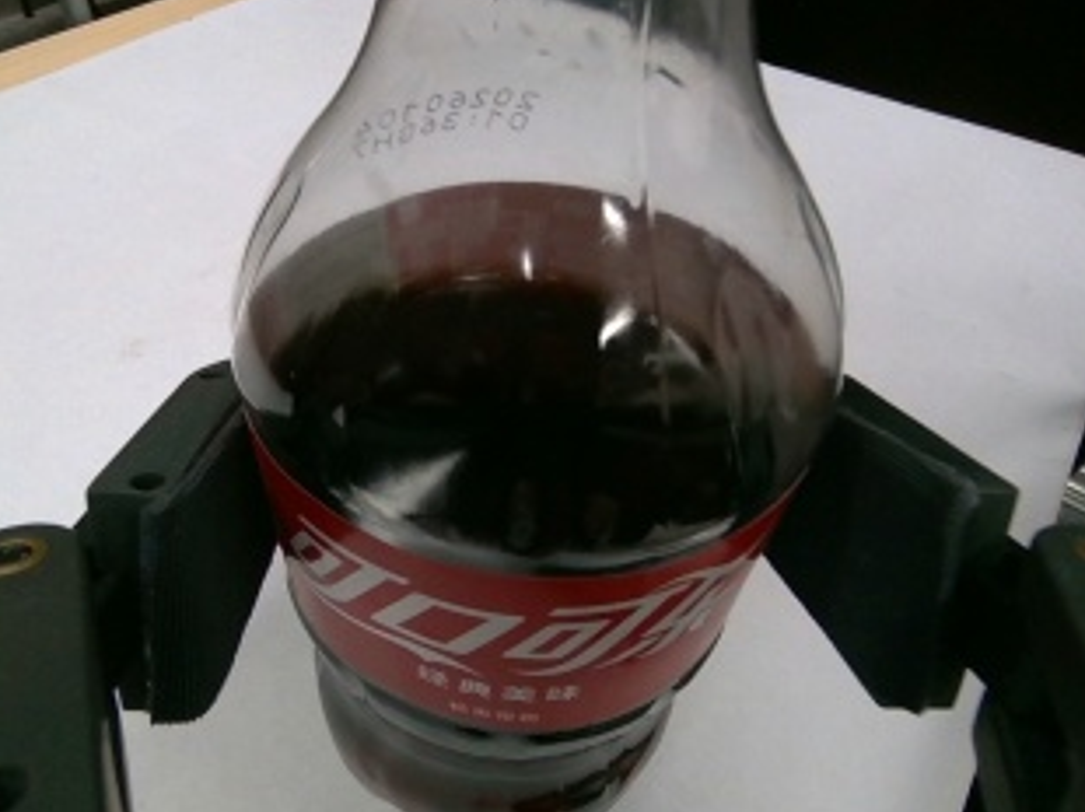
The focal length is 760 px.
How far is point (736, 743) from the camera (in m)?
0.191
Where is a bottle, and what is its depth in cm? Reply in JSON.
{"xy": [537, 344], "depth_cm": 6.7}
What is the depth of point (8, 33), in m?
1.754
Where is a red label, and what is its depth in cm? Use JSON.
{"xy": [512, 652], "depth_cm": 7.4}
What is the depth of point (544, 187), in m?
0.067
